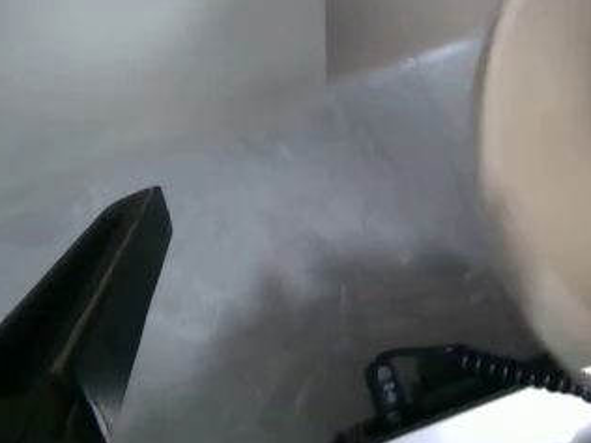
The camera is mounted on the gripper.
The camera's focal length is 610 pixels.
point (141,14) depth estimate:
28.9 centimetres
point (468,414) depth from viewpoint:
47.6 centimetres
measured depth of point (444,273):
68.6 centimetres
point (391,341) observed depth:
68.3 centimetres
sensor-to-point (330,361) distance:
68.6 centimetres
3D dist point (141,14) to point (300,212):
42.2 centimetres
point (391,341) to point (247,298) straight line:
17.0 centimetres
